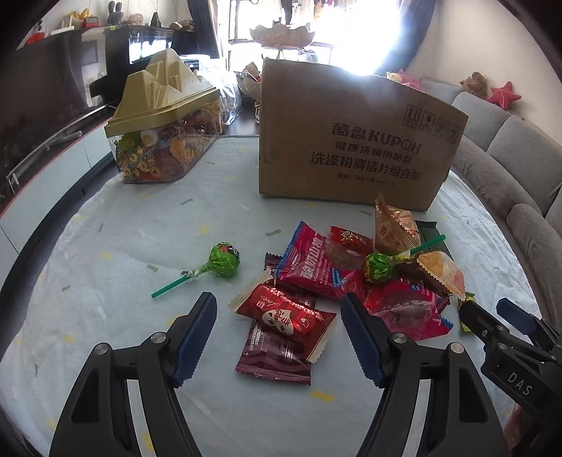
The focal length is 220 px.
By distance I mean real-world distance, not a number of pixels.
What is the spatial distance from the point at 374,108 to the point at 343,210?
0.12m

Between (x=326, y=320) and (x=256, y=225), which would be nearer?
(x=326, y=320)

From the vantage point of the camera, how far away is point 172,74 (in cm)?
21.4

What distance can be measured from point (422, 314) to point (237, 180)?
0.24 meters

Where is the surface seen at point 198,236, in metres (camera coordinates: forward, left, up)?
(0.195, 0.076, 0.002)

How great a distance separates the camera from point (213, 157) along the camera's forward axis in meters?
0.31

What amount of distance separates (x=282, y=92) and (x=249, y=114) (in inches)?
17.28

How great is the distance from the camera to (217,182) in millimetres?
261

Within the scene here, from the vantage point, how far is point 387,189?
225mm

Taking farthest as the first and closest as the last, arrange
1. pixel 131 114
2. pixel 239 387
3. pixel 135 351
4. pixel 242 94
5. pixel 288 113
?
1. pixel 242 94
2. pixel 131 114
3. pixel 288 113
4. pixel 239 387
5. pixel 135 351

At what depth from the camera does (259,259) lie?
18.1cm

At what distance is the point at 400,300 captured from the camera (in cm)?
12.9

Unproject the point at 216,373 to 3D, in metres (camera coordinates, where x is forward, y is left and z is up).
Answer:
(0.114, 0.039, -0.085)

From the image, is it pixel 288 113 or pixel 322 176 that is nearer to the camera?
pixel 288 113

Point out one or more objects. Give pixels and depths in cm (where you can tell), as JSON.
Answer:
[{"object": "red heart-printed candy", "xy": [285, 316], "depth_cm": 11.9}, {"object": "maroon wrapper", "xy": [274, 355], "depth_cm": 12.0}, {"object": "green lollipop", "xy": [225, 262], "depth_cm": 15.5}, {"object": "red pouch", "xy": [309, 267], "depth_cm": 14.9}, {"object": "cardboard box", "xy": [351, 141], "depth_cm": 18.6}, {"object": "clear candy jar", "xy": [165, 141]}]

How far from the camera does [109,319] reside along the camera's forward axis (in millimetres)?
126

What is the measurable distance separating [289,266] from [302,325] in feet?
0.15

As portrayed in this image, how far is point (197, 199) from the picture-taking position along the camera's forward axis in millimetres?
235
